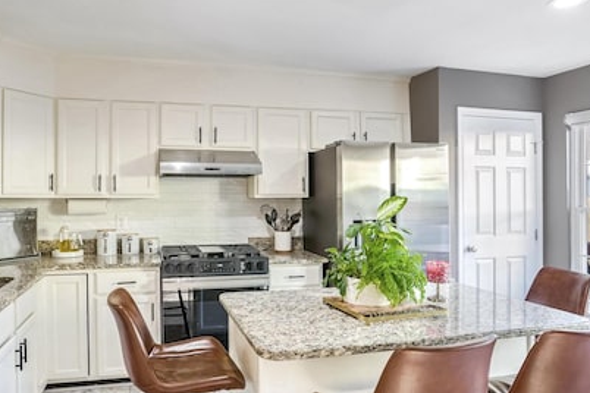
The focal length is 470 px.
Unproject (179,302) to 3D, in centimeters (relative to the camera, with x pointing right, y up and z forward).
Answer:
(-85, -78, 340)

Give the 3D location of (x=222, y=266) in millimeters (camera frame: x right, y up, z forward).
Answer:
(-552, -523, 3510)

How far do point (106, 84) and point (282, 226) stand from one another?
6.35 feet

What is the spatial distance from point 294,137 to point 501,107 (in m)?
1.91

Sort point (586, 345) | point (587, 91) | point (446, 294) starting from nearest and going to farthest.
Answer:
point (586, 345), point (446, 294), point (587, 91)

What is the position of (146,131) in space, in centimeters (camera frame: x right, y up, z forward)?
(-123, 54, 379)

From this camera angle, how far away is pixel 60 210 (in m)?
3.83

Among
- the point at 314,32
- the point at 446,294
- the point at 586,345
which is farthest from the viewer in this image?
the point at 314,32

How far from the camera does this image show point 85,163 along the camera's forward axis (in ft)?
12.0

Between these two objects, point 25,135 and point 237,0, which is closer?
point 237,0

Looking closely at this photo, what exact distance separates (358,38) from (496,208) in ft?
6.83

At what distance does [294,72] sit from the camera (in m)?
4.16

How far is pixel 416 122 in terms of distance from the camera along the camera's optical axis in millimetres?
4441

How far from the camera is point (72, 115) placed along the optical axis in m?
3.61

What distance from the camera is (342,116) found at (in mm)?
4299

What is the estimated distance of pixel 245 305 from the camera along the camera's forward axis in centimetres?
211

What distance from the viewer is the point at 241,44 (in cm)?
344

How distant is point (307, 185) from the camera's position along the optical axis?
4197 millimetres

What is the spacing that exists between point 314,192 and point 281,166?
0.38 metres

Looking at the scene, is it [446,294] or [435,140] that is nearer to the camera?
[446,294]

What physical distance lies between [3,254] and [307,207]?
98.4 inches

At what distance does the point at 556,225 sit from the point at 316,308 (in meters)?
3.30

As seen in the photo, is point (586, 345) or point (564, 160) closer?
point (586, 345)
